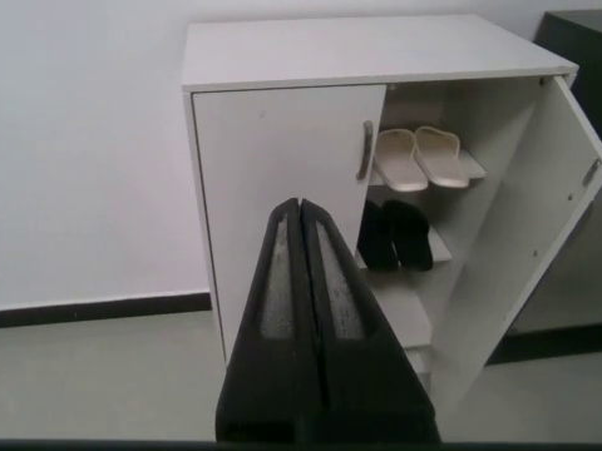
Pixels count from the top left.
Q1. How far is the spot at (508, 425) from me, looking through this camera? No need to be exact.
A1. 105cm.

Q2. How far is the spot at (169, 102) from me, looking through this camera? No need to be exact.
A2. 78cm.

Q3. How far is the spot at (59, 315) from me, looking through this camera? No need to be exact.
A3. 108cm.

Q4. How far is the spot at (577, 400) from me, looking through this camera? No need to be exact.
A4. 112cm.

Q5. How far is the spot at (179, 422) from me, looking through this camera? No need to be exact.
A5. 95cm.

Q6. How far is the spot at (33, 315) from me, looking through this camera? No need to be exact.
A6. 106cm.

